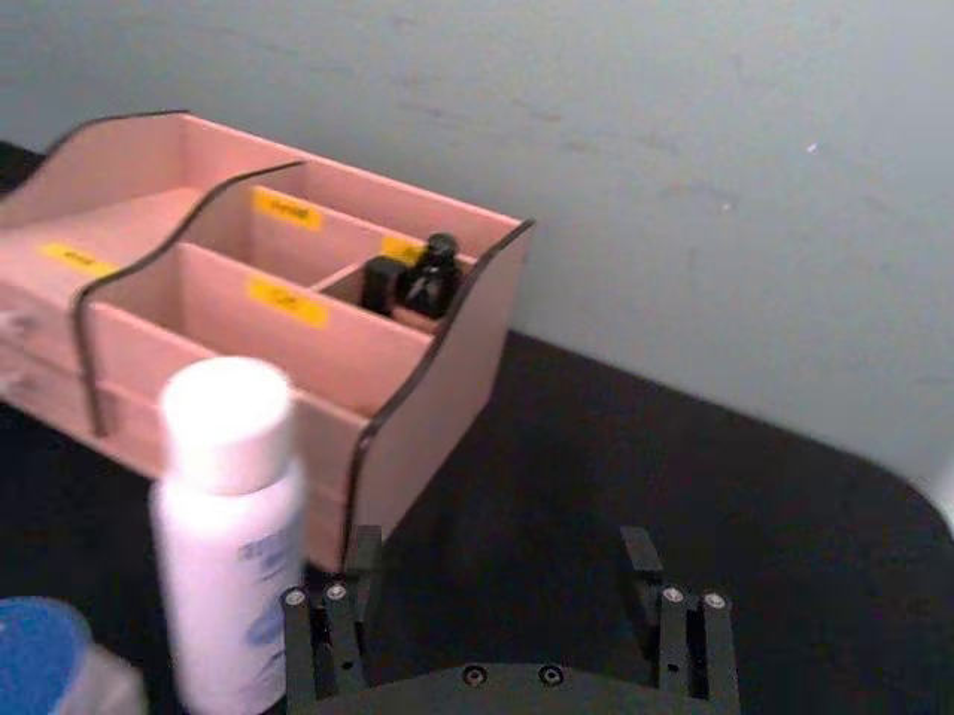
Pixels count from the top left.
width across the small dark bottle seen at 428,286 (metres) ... 0.024
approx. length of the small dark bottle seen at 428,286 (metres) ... 0.041
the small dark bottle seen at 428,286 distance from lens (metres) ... 0.296
